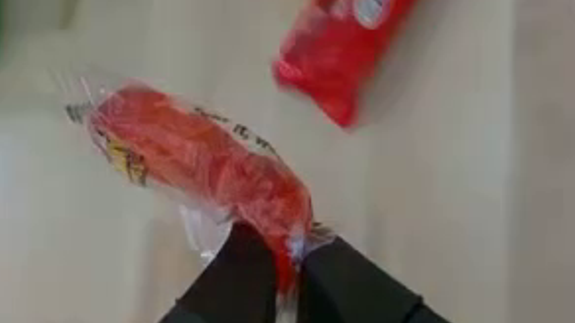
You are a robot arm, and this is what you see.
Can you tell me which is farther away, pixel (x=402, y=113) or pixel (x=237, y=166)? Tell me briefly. Pixel (x=402, y=113) is the farther one.
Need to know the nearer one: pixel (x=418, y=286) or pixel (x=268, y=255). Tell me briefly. Pixel (x=268, y=255), I think.
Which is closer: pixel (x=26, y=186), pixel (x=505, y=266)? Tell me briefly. Pretty sure it's pixel (x=505, y=266).
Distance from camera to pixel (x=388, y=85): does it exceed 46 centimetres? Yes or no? No
